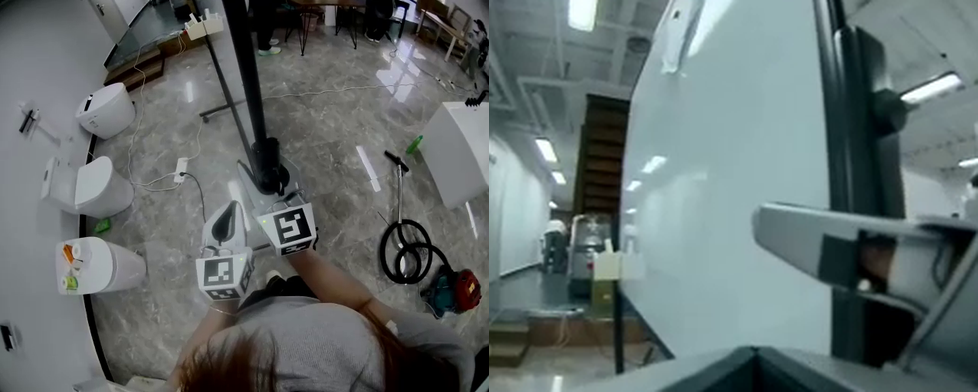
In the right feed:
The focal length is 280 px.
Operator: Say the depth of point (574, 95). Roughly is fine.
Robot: Around 285 cm
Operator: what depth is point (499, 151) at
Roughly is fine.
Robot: Around 309 cm
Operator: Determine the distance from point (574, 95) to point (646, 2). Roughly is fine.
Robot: Around 155 cm
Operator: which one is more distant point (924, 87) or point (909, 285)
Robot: Point (924, 87)
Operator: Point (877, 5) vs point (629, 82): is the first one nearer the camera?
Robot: Yes
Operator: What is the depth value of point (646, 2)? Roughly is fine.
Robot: Around 181 cm
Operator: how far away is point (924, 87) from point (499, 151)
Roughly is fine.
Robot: Around 480 cm
